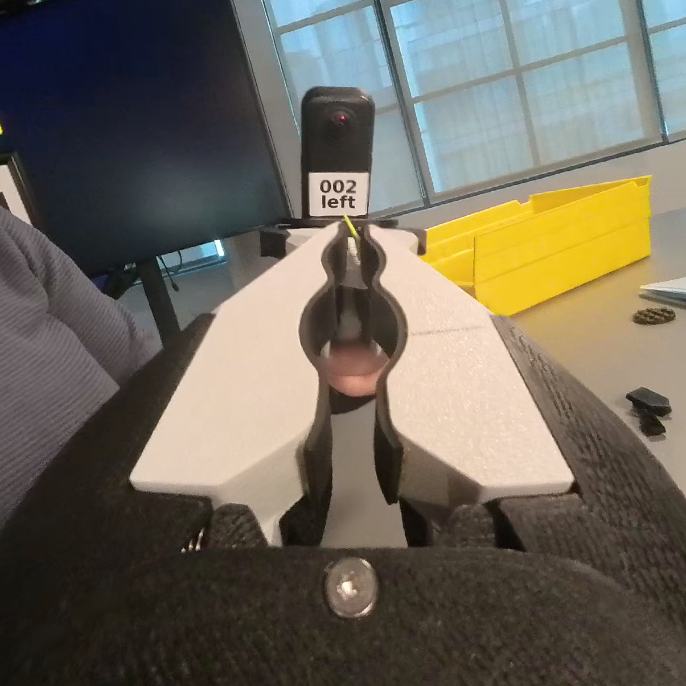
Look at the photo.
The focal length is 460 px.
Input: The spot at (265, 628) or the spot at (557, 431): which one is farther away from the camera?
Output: the spot at (557, 431)
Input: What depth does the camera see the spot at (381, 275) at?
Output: 0.107 metres
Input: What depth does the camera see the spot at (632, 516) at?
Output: 0.064 metres
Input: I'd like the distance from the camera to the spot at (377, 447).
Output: 0.320 metres
